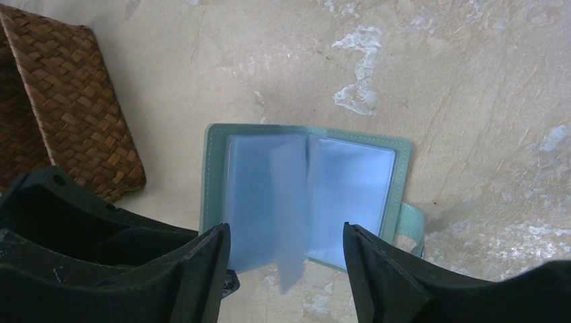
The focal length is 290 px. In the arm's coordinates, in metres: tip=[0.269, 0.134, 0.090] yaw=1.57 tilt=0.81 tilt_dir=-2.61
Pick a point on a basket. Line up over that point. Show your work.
Basket: at (64, 130)
Where the gripper would land: (337, 207)
Error right in the picture ≈ -0.227 m
Error up in the picture ≈ 0.059 m
Picture right, in the arm's axes = (cos(yaw), sin(yaw)) = (cos(1.57), sin(1.57)) = (0.001, 1.000)
Picture up, in the arm's axes = (-sin(yaw), cos(yaw)) = (-1.000, 0.001)
Move = error right × picture right + error up × picture up = -0.227 × (0.001, 1.000) + 0.059 × (-1.000, 0.001) = (-0.059, -0.227) m
Target = tip + move = (0.269, 0.134) + (-0.059, -0.227) = (0.210, -0.093) m
Length of the move = √((-0.059)² + (-0.227)²) = 0.235 m
Lined up before moving (within 0.02 m)? 0.235 ≥ 0.02, so no
